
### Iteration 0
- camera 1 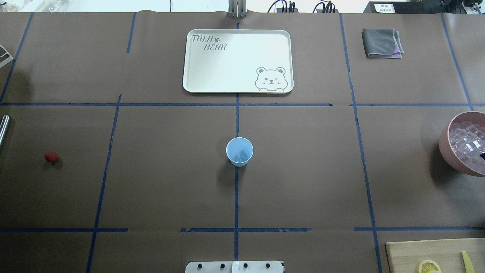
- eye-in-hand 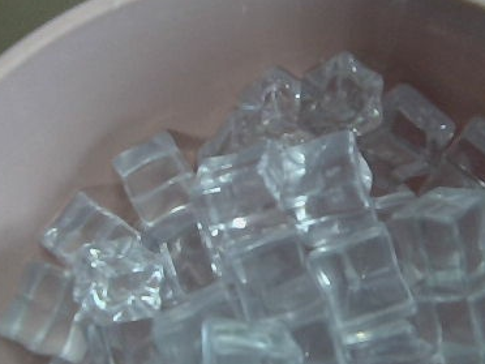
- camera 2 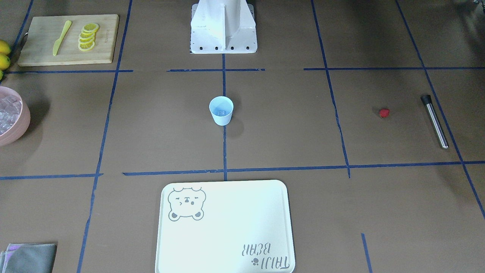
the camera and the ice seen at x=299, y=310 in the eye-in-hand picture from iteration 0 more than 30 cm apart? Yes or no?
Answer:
no
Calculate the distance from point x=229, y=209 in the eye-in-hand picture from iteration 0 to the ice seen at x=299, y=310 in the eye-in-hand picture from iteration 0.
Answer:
3.4 cm

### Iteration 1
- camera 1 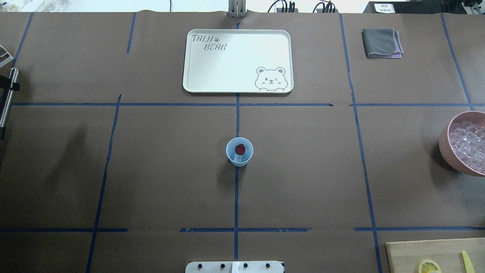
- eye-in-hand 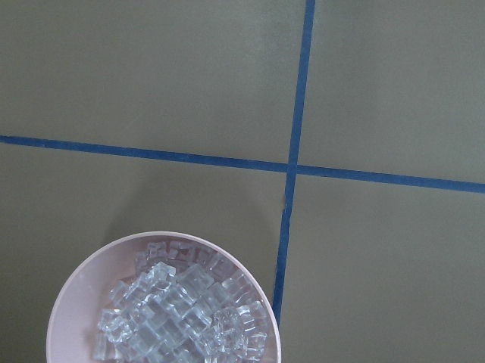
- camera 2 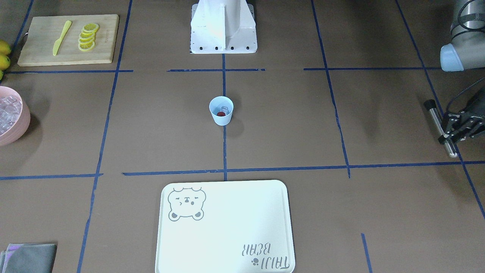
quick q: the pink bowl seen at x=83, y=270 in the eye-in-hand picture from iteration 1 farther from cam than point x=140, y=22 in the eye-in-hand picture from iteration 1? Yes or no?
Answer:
no
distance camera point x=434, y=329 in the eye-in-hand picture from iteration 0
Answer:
16.3 cm
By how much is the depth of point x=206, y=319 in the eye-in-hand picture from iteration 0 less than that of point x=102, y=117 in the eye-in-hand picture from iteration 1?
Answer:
23.9 cm
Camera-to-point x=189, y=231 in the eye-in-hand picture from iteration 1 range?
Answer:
39.3 cm
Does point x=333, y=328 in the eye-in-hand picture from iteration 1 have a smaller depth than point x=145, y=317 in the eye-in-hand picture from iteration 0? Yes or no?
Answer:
no
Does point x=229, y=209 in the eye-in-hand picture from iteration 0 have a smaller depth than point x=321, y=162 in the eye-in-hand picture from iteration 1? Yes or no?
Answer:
yes
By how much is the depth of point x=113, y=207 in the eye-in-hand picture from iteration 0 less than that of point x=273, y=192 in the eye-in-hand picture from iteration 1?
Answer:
20.0 cm
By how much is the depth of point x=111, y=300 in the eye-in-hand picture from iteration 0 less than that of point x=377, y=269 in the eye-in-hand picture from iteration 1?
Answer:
20.7 cm
